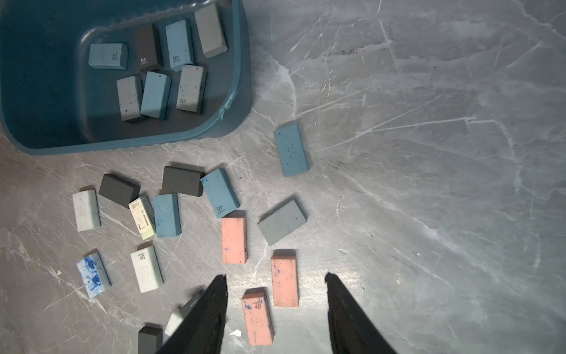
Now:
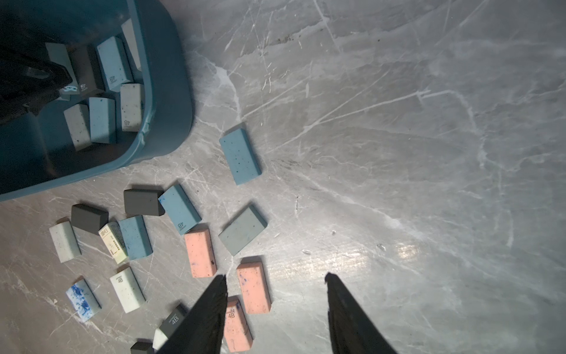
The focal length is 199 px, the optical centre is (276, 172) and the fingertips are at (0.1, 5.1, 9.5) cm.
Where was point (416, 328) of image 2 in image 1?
[441, 338]
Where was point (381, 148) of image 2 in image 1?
[427, 162]
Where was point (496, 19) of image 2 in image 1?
[539, 67]
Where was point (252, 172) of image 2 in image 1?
[303, 166]
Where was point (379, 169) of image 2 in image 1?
[423, 181]
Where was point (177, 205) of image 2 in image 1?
[220, 188]
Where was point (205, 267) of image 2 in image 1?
[238, 253]
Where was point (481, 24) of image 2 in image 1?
[526, 69]
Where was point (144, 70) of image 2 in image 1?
[236, 56]
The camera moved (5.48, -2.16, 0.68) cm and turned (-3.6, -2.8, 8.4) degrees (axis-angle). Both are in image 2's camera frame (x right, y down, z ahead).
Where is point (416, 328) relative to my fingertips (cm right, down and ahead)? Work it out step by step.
Match in image 1: (441, 338)
Lens distortion: small
With the camera's turn undone = (441, 338) rotated by (3.6, 2.8, -8.4) degrees = (472, 299)
Shift in x = 472 − 416 = 56 px
Pixels from centre = 472 − 276 = 196 px
Depth = (focal length × move right − pixels from centre × move ahead) / shift = (199 × 5.48 − 196 × 0.68) / 56 = (1090.52 − 133.28) / 56 = 957.24 / 56 = 17.1 cm
Right of the camera ≈ 12.0 cm
Down from the camera ≈ 12.5 cm
Offset = (right, down, depth) − fingertips = (12.0, 12.5, 17.1) − (0.1, 5.1, 9.5) = (11.9, 7.4, 7.6) cm
Would closing now pinch that exact spot? no
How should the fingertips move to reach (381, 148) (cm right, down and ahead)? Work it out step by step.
Match in image 1: (427, 162)
Lens distortion: small
With the camera's turn undone = (427, 162) rotated by (3.6, 2.8, -8.4) degrees = (440, 125)
Shift in x = 440 − 381 = 59 px
Pixels from centre = 440 − 276 = 164 px
Depth = (focal length × move right − pixels from centre × move ahead) / shift = (199 × 5.48 − 164 × 0.68) / 59 = (1090.52 − 111.52) / 59 = 979 / 59 = 16.6 cm
Right of the camera = (x − centre x) × depth / focal length = (381 − 276) × 16.6 / 199 = 8.8 cm
Down from the camera = (y − centre y) × depth / focal length = (148 − 172) × 16.6 / 199 = -2.0 cm
Offset = (right, down, depth) − fingertips = (8.8, -2.0, 16.6) − (0.1, 5.1, 9.5) = (8.7, -7.1, 7.1) cm
Would closing now pinch that exact spot? no
